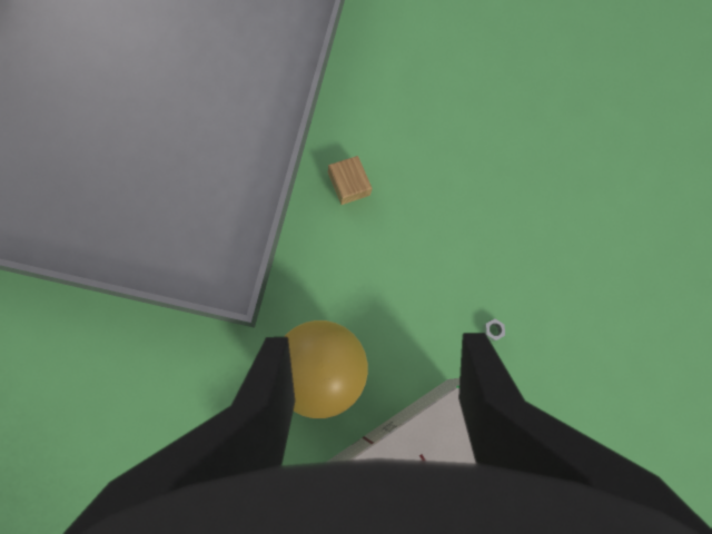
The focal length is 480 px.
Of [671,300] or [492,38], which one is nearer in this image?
[671,300]

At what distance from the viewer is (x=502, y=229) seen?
0.352 meters

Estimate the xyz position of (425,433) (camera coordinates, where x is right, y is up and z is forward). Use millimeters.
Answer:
(38, -91, 263)

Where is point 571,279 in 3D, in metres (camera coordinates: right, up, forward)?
(0.156, -0.009, 0.348)

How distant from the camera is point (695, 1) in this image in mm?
431

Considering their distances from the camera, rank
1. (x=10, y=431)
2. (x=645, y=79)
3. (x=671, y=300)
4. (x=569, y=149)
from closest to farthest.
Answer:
(x=10, y=431) → (x=671, y=300) → (x=569, y=149) → (x=645, y=79)

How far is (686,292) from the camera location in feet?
1.164

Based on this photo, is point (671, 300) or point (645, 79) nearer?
point (671, 300)

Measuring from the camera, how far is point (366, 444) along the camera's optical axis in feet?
0.884

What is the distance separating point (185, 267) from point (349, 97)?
0.579 feet

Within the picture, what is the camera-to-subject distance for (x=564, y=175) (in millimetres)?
370

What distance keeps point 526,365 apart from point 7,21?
1.463ft

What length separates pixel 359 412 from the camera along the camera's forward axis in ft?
1.012

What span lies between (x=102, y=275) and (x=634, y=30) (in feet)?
1.531

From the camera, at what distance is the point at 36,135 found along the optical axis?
1.086 ft

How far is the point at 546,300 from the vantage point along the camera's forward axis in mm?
342

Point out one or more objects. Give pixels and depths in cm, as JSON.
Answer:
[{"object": "block", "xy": [349, 180], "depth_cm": 33.5}, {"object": "ball", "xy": [326, 368], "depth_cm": 25.8}, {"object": "nut", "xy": [498, 326], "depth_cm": 32.9}, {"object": "tray", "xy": [156, 142], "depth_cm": 33.9}]

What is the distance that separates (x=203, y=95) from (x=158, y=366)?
19.5 cm
